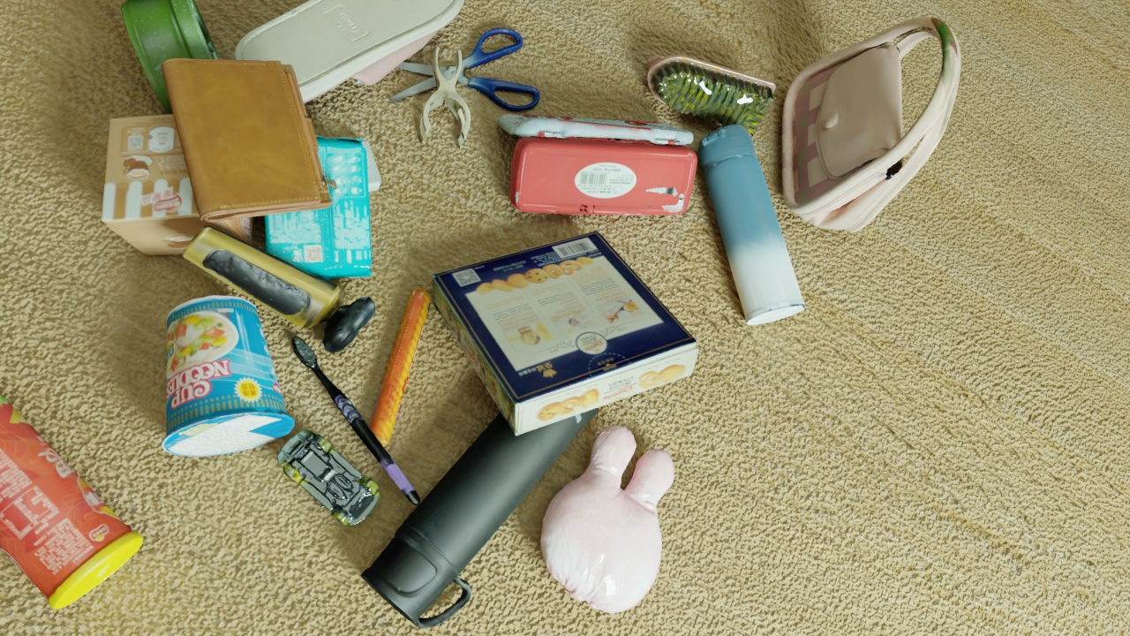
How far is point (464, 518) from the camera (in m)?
0.678
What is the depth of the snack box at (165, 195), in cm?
68.4
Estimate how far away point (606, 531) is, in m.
0.713
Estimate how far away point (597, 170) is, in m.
0.807
